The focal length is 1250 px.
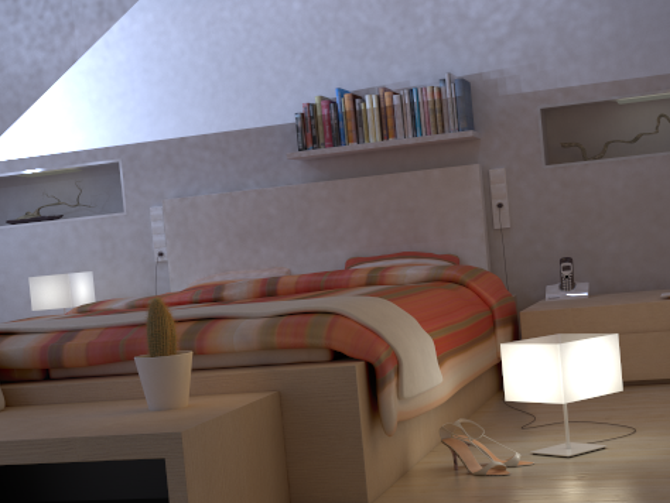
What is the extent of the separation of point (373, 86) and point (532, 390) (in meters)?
2.93

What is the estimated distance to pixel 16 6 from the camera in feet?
22.2

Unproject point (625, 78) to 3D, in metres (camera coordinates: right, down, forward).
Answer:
(1.34, -0.80, 5.90)

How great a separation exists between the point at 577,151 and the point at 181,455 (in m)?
4.08

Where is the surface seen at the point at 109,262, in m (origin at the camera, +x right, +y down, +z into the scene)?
(-1.20, 0.06, 6.66)

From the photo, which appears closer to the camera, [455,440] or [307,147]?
[455,440]

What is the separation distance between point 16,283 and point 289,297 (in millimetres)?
2801

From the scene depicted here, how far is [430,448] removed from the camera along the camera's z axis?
3892mm

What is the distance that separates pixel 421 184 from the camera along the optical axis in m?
6.08

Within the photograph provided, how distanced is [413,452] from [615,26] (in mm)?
2970

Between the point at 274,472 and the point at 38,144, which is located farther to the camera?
the point at 38,144

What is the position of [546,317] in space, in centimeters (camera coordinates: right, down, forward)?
(85, 27, 509)

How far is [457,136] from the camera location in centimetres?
590

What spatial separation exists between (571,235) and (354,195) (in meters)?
1.06

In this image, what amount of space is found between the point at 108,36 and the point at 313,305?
364cm

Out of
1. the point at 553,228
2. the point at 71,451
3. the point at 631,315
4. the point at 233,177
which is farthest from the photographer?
the point at 233,177

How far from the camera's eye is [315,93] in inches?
249

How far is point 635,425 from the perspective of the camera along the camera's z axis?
403 centimetres

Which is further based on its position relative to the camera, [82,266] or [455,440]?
[82,266]

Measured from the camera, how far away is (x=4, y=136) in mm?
6807

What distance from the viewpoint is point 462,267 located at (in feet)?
16.9

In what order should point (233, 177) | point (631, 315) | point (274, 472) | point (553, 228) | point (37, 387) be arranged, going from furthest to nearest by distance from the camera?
point (233, 177), point (553, 228), point (631, 315), point (37, 387), point (274, 472)

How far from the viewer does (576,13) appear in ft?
19.5
